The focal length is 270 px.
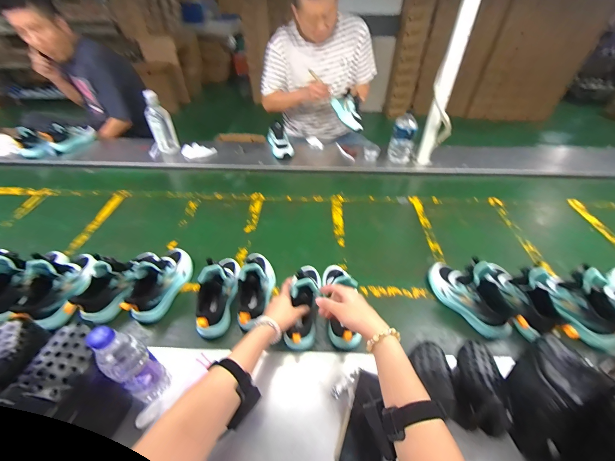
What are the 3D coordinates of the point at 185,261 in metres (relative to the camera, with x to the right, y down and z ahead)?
(-0.337, 0.086, 0.759)

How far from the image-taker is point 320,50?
1.274m

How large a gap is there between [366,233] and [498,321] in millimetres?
442

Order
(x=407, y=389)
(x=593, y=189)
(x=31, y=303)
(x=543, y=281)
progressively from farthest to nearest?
1. (x=593, y=189)
2. (x=543, y=281)
3. (x=31, y=303)
4. (x=407, y=389)

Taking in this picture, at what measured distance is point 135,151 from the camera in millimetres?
1323

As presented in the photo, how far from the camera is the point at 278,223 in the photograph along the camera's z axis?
957 mm

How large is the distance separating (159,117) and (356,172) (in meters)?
0.865

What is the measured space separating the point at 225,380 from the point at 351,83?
4.632ft

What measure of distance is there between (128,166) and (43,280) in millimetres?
680

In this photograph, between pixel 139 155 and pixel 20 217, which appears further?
pixel 139 155

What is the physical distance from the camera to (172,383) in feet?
1.756

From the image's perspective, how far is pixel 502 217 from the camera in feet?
3.141

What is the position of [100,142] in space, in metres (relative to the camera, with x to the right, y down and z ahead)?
(-0.975, -0.415, 1.296)

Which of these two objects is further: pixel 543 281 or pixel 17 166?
pixel 17 166

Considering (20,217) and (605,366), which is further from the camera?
(20,217)

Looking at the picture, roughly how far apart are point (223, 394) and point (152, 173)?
1069 mm

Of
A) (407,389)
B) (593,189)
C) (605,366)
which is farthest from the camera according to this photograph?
(593,189)

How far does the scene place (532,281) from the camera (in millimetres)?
622

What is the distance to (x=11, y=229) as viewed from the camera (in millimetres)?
878

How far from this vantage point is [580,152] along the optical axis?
133.0cm

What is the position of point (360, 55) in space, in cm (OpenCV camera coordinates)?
(25.2, -83.7, 131.4)

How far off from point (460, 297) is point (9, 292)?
1.072 meters

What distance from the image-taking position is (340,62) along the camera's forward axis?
130.6cm
